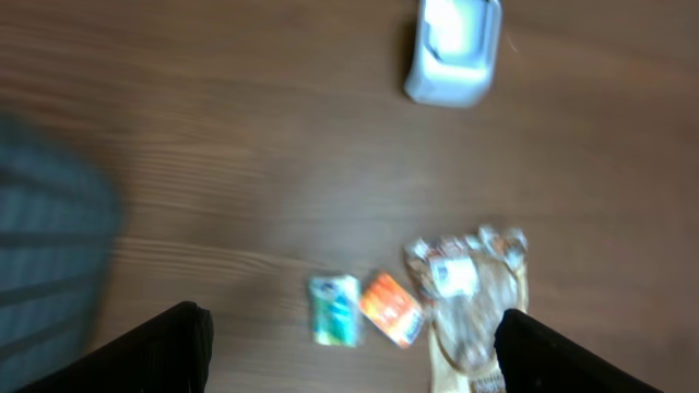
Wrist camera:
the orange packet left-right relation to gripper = right
